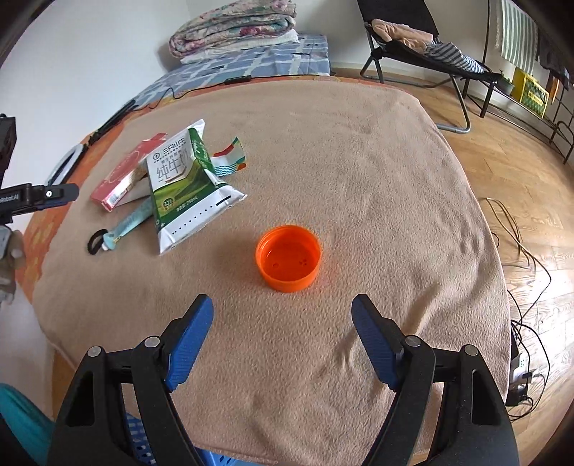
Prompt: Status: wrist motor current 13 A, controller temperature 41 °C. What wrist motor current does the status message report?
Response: 13 A

Prompt: Give an estimate of the distance between the spot at pixel <187, 186> and the orange cap at pixel <287, 262>.
Response: 11.7 cm

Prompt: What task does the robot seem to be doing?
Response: Reaching to pick up the round orange object

Prompt: Need depth of the orange cap at pixel <287, 262> from the camera.
Response: 17.0 cm.

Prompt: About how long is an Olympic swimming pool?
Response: An Olympic swimming pool is 50 metres long.

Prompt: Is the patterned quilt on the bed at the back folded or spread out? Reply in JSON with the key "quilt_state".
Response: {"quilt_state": "folded"}

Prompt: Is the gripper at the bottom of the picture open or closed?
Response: The gripper is open.

